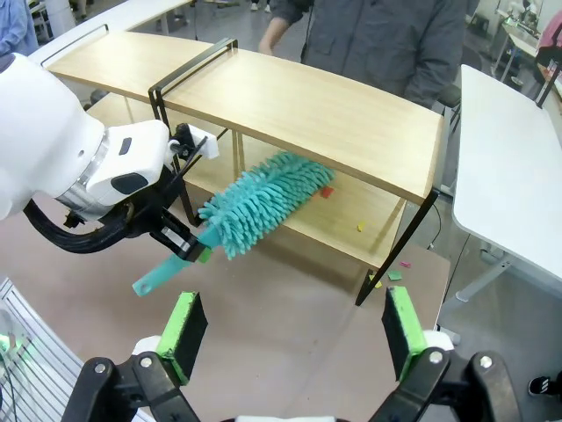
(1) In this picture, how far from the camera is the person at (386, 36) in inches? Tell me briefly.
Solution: Roughly 26.6 inches.
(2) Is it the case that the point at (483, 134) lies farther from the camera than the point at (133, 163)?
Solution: Yes
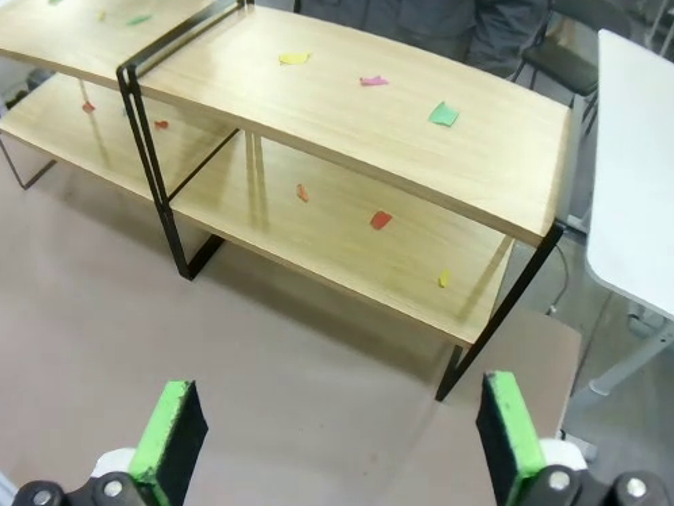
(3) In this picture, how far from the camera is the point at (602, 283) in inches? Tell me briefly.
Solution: Roughly 30.0 inches.
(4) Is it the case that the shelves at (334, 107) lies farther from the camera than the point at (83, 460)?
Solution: No
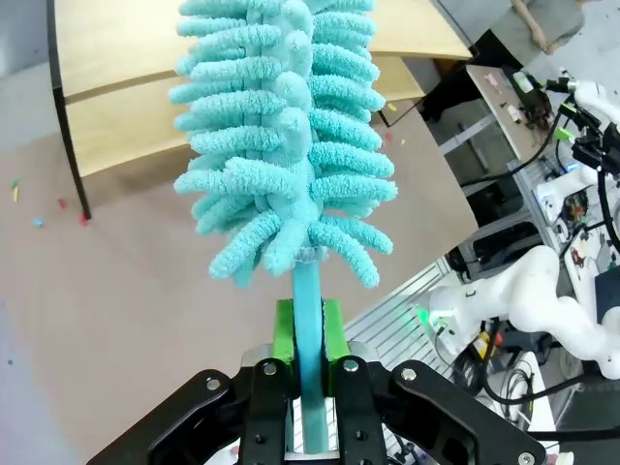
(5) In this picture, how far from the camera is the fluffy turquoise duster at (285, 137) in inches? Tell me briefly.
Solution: Roughly 3.5 inches.
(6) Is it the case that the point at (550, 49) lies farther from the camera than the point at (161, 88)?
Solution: Yes
